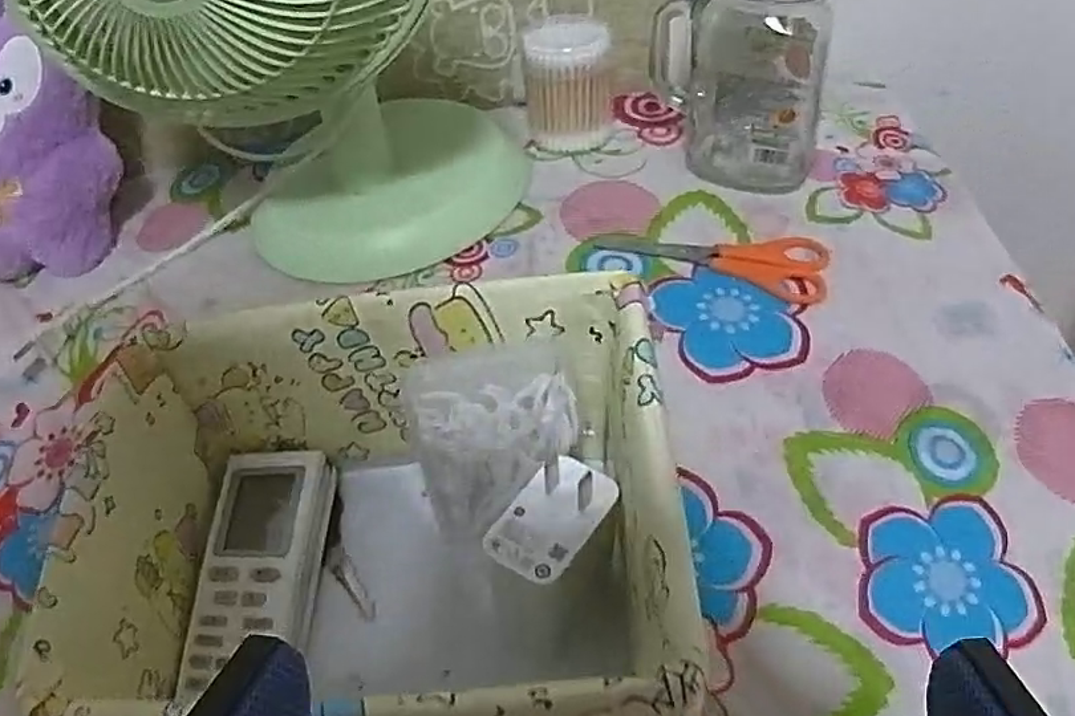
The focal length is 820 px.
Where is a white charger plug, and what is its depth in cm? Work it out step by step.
Location: (551, 529)
Endpoints: (519, 494), (586, 547)
Apparent size = sqrt((586 - 519)**2 + (547 - 494)**2) = 85 px
True size ~ 2.8 cm
Depth = focal length * true size / apparent size = 820 * 2.8 / 85 = 27.0 cm
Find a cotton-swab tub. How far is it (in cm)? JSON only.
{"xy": [567, 82], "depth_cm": 46.2}
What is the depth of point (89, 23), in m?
0.264
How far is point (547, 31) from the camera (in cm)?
46.4
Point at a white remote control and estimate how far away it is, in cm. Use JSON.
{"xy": [259, 562], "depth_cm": 28.5}
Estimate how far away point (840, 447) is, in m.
0.351
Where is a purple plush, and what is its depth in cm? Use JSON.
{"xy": [27, 125], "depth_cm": 38.4}
